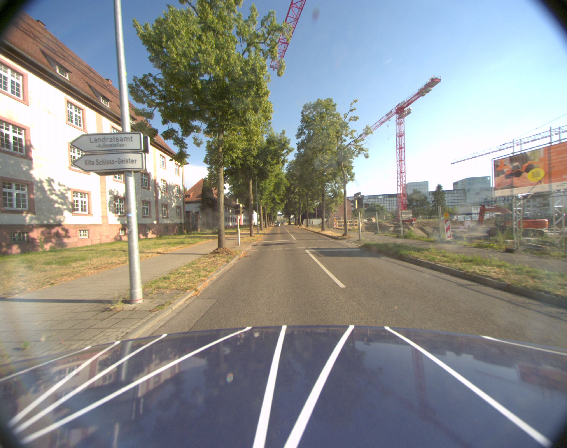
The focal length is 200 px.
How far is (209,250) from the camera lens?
39.8 feet

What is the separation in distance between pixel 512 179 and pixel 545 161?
4.15 ft

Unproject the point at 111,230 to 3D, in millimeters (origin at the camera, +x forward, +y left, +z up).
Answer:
(17795, 15492, -424)

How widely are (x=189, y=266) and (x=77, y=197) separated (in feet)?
56.9

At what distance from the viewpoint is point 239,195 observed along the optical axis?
3087 centimetres

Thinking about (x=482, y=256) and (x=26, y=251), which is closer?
(x=482, y=256)

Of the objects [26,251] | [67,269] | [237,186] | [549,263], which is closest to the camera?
[549,263]

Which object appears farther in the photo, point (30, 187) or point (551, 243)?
point (30, 187)

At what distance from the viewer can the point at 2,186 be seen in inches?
430

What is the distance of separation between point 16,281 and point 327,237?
1823cm

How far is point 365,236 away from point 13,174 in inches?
914

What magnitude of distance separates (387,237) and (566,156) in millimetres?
8574

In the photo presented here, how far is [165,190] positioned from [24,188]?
1477 cm

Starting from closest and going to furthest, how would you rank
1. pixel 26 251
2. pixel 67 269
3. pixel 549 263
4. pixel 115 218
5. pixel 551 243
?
1. pixel 549 263
2. pixel 67 269
3. pixel 551 243
4. pixel 26 251
5. pixel 115 218

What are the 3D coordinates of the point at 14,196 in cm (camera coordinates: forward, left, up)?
(1149, 1559, 169)

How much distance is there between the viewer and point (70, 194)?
14.4 m

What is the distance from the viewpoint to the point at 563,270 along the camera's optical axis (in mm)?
5383

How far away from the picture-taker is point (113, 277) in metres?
6.48

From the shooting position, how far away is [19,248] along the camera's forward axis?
452 inches

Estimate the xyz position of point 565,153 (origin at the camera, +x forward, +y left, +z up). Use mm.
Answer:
(7949, -11226, 2897)

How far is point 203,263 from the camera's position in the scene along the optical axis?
8.30 metres

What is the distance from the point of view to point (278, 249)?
12.9 meters

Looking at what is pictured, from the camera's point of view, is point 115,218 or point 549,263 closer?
point 549,263
